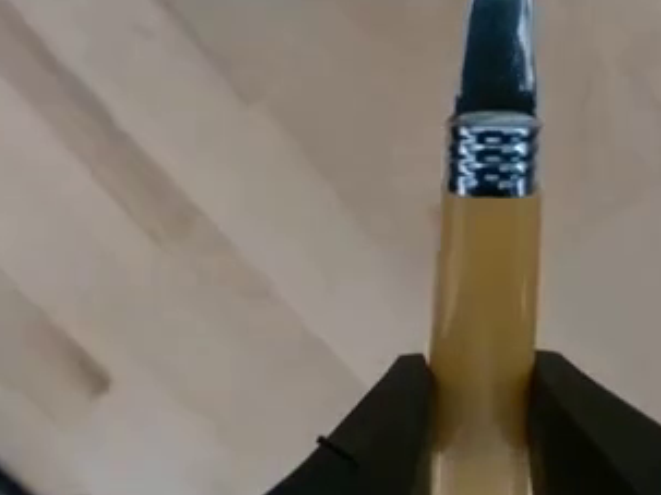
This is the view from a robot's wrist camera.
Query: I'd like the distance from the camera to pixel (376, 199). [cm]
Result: Approx. 26 centimetres.
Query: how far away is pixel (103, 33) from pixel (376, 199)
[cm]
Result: Approx. 11 centimetres.
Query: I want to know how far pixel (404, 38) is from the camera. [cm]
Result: Approx. 23 centimetres.
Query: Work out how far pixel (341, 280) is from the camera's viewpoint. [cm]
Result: Approx. 28 centimetres.
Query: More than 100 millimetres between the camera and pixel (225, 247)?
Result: Yes.
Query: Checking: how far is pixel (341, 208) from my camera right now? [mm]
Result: Approx. 264 millimetres.
